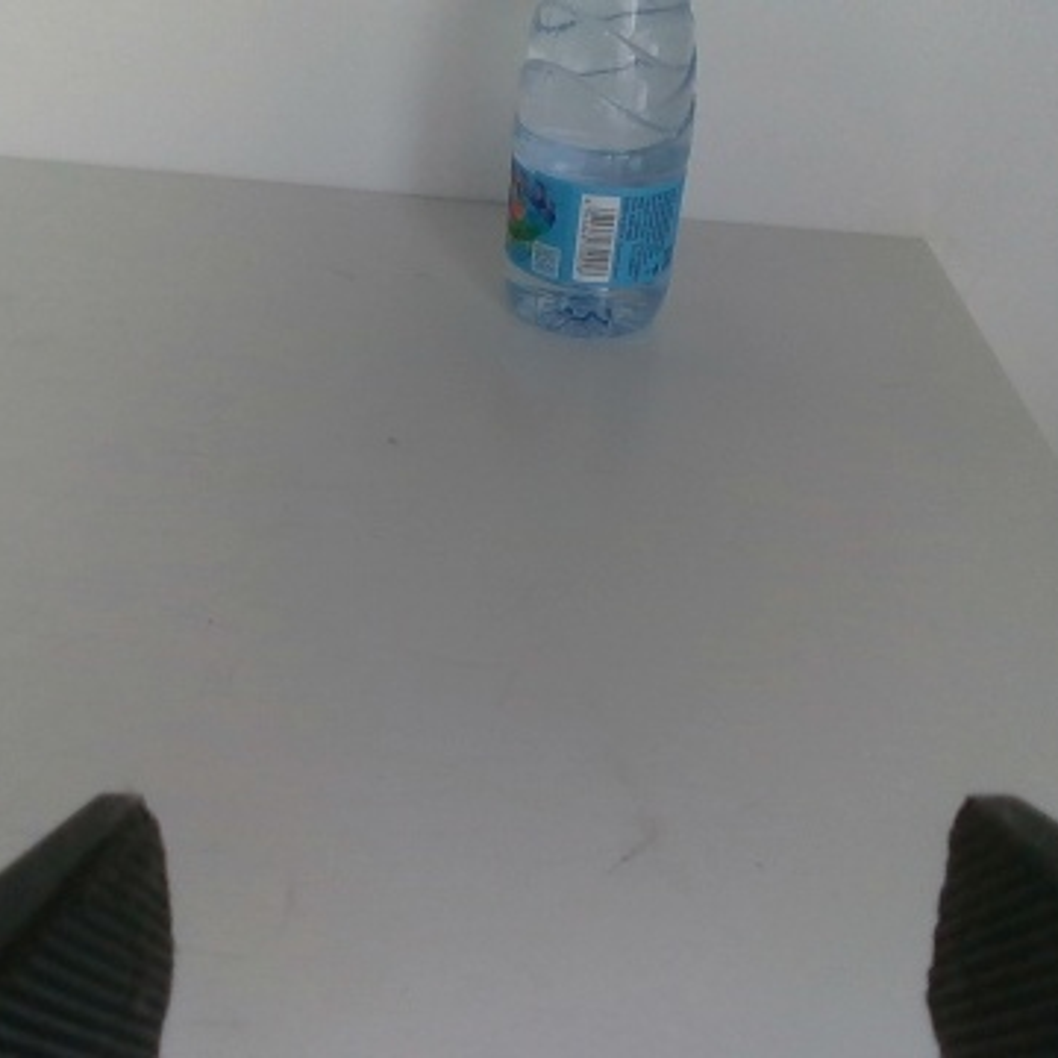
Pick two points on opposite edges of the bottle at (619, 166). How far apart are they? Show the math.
Real size ~ 6.2 cm
Endpoints: (515, 158), (682, 172)
Size in the image = sqrt((682 - 515)**2 + (172 - 158)**2) = 168 px
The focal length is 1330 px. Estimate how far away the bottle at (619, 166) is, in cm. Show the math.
Distance from the camera = focal length * real size / size in the image = 1330 * 6.2 / 168 = 49.1 cm
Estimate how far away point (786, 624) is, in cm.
39.2
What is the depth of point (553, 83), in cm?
47.7
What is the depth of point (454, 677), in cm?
36.0
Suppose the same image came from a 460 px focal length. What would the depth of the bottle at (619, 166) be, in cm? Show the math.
Distance from the camera = focal length * real size / size in the image = 460 * 6.2 / 168 = 17.0 cm
